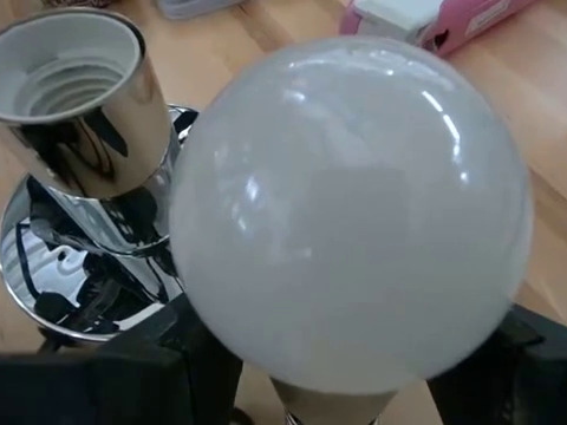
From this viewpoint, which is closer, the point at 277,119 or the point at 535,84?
the point at 277,119

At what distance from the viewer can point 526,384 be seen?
5.7 centimetres

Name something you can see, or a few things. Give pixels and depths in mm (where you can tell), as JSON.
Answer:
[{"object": "frosted lightbulb", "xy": [351, 213], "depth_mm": 53}, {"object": "open chrome socket", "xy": [69, 100]}]

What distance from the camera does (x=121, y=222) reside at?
113 millimetres

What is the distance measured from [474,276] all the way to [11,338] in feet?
0.471

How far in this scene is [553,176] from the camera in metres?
0.161

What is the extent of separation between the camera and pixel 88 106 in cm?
8.1

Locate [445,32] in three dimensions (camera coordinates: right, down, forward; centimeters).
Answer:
(7.7, -8.6, 17.9)

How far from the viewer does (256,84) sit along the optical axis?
6.2 centimetres

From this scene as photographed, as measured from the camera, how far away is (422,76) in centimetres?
5.9

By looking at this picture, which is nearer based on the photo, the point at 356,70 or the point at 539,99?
the point at 356,70

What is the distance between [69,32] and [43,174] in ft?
0.120

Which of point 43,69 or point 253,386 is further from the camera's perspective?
point 253,386

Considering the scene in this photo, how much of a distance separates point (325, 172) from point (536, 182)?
0.147m

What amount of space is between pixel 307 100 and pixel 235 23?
0.189 meters

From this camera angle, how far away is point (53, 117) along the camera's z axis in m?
0.080

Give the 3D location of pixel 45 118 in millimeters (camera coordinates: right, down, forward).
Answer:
(-49, -20, 80)

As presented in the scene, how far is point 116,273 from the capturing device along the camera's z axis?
0.125 meters
